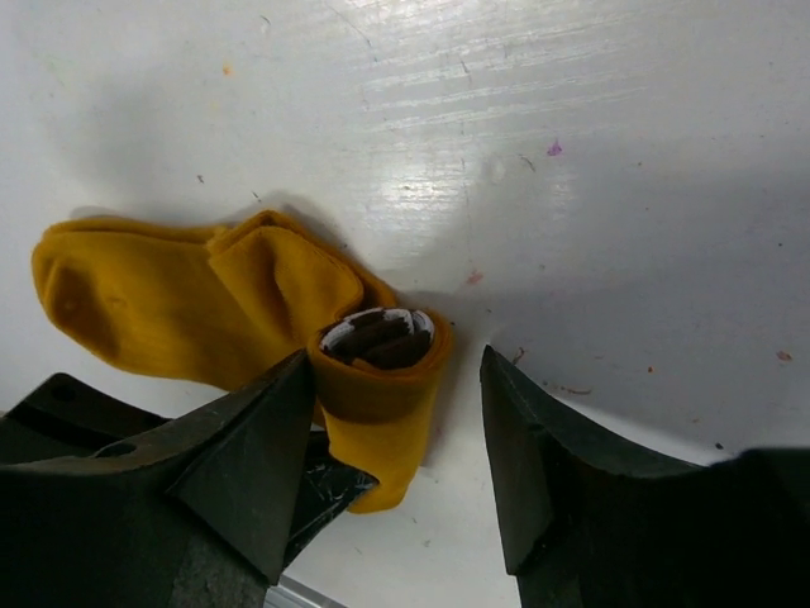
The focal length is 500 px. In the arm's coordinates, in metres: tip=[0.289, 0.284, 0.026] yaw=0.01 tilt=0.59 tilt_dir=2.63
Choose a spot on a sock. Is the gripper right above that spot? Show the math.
Sock: pixel (377, 361)
Spot straight below the gripper: (397, 363)
Error right in the picture: about -0.001 m
Error up in the picture: about 0.007 m
Picture right, in the arm's axes = (cos(yaw), sin(yaw)) = (cos(0.01), sin(0.01)) = (1.000, 0.010)
Picture up, in the arm's axes = (-sin(yaw), cos(yaw)) = (-0.010, 1.000)
Move = error right * picture right + error up * picture up = -0.001 * (1.000, 0.010) + 0.007 * (-0.010, 1.000) = (-0.001, 0.007) m
Goal = tip + move = (0.289, 0.284) + (-0.001, 0.007) = (0.288, 0.291) m
Distance to move = sqrt((-0.001)^2 + 0.007^2) = 0.007 m
Lined up (within 0.02 m)? 0.007 < 0.02, so yes
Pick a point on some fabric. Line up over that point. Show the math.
Fabric: pixel (206, 304)
Spot straight below the gripper: (397, 363)
Error right in the picture: about -0.094 m
Error up in the picture: about -0.013 m (as if seen from straight overhead; perspective puts the point's pixel above the landing spot)
Picture right, in the arm's axes = (cos(yaw), sin(yaw)) = (cos(0.01), sin(0.01)) = (1.000, 0.010)
Picture up, in the arm's axes = (-sin(yaw), cos(yaw)) = (-0.010, 1.000)
Move = error right * picture right + error up * picture up = -0.094 * (1.000, 0.010) + (-0.013) * (-0.010, 1.000) = (-0.094, -0.014) m
Goal = tip + move = (0.289, 0.284) + (-0.094, -0.014) = (0.195, 0.270) m
Distance to move = sqrt((-0.094)^2 + (-0.014)^2) = 0.095 m
Already lined up (within 0.02 m)? 0.095 >= 0.02, so no
